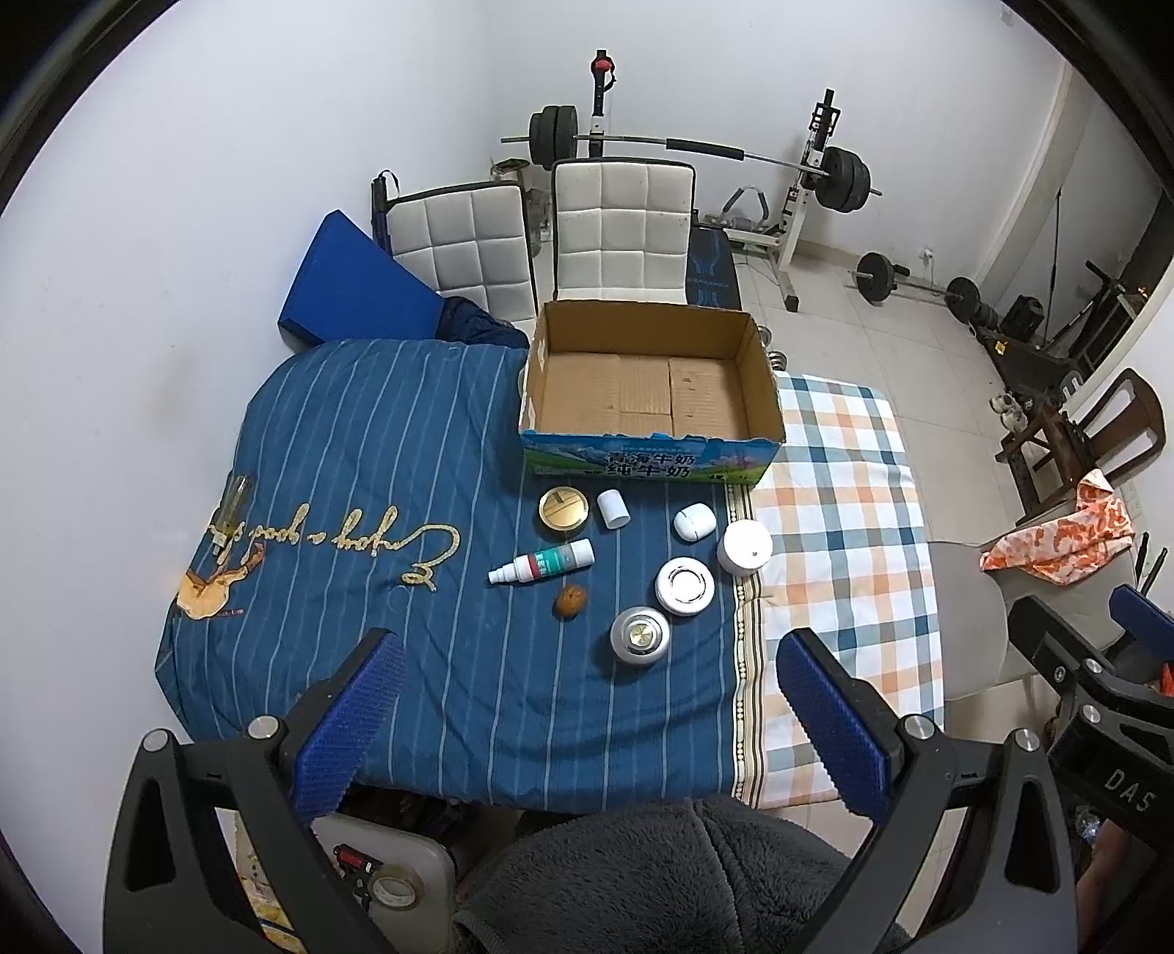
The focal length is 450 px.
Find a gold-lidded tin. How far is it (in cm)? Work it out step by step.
Location: (563, 508)
Edges: (538, 510), (588, 510)
Size in the image = 588 - 538 = 50 px
Real size: about 6.6 cm
Depth = focal length * real size / size in the image = 450 * 6.6 / 50 = 59.4 cm
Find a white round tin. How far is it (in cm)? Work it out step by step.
Location: (684, 585)
Edges: (666, 564), (702, 609)
Size in the image = sqrt((702 - 666)^2 + (609 - 564)^2) = 58 px
Real size: about 7.3 cm
Depth = focal length * real size / size in the image = 450 * 7.3 / 58 = 56.6 cm
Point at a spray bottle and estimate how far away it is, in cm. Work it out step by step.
Location: (541, 562)
Edges: (488, 579), (593, 551)
Size in the image = sqrt((593 - 488)^2 + (579 - 551)^2) = 109 px
Real size: about 14.0 cm
Depth = focal length * real size / size in the image = 450 * 14.0 / 109 = 57.8 cm
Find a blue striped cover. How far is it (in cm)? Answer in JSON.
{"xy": [353, 440], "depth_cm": 64.6}
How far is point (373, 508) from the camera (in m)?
0.604
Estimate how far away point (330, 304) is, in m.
0.760
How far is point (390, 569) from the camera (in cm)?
56.3
